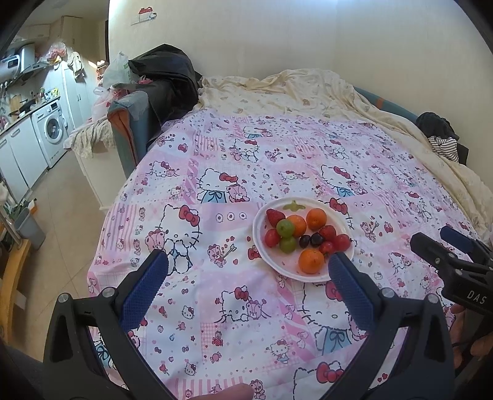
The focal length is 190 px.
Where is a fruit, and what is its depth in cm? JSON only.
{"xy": [300, 225], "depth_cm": 33.4}
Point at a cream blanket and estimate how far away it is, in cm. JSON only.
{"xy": [303, 92], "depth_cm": 123.3}
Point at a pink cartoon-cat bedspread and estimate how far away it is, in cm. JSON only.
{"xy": [225, 321], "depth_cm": 21.2}
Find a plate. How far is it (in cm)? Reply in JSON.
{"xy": [283, 263], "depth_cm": 30.8}
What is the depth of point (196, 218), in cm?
33.5
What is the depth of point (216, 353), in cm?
17.9
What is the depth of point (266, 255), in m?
0.299
